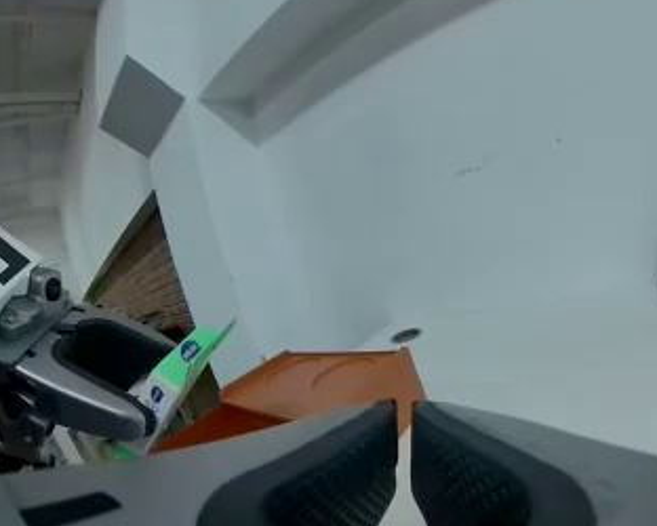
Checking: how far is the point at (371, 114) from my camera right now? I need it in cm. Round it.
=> From where the picture was taken, the point at (371, 114) is about 73 cm away.
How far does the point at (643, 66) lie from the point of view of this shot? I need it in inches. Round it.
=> The point at (643, 66) appears at a camera distance of 13 in.
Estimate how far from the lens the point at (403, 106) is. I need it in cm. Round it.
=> From where the picture was taken, the point at (403, 106) is about 67 cm away.
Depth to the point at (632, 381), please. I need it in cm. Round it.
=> Measured from the camera, the point at (632, 381) is 25 cm away.
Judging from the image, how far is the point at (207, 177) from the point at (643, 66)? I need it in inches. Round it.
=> The point at (207, 177) and the point at (643, 66) are 44 in apart.
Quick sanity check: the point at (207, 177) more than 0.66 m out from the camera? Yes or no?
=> yes
